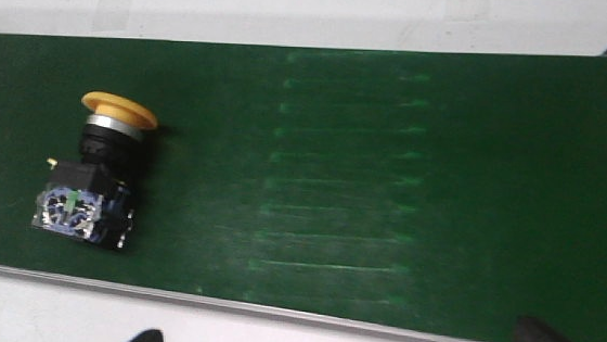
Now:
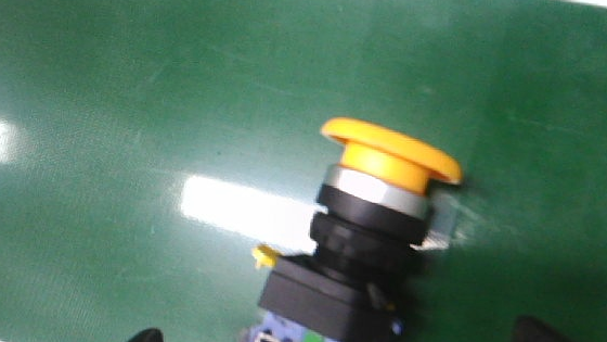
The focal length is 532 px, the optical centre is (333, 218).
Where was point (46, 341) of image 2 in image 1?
[54, 261]
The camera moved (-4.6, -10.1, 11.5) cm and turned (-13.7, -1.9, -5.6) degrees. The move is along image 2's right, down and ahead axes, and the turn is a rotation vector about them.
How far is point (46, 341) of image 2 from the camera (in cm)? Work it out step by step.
Same point in image 1: (54, 261)
Lens distortion: small
Corrected for the turn = (54, 261) rotated by (13.7, 1.9, 5.6) degrees = (75, 107)
Shift in y = 107 - 341 = -234 px
Pixels from centre = 107 - 218 = -111 px
Depth = (focal length * move down - pixels from centre * move ahead) / shift = (532 * (-10.1) - (-111) * 11.5) / (-234) = (-5373.2 - (-1276.5)) / (-234) = -4096.7 / (-234) = 17.5 cm
